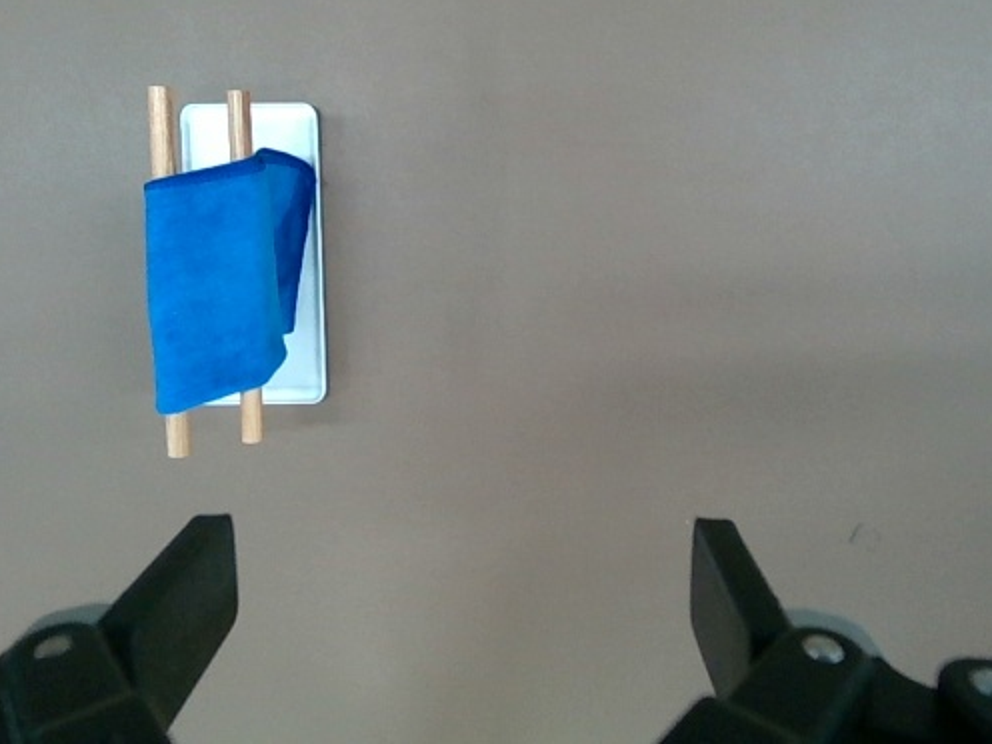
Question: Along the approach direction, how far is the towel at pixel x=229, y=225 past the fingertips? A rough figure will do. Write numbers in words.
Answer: Fourteen inches

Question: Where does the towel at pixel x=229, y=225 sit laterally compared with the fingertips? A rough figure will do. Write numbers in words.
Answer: Seven inches to the left

